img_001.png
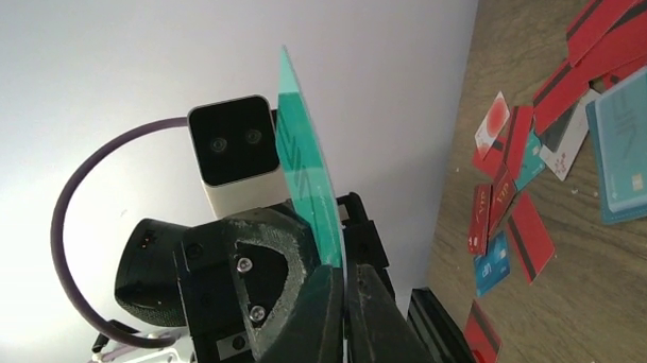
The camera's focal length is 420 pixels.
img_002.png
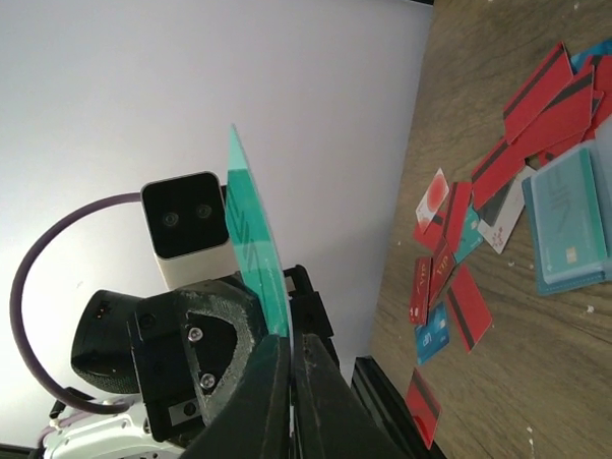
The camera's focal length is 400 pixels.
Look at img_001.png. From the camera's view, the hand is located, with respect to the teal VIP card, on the left.
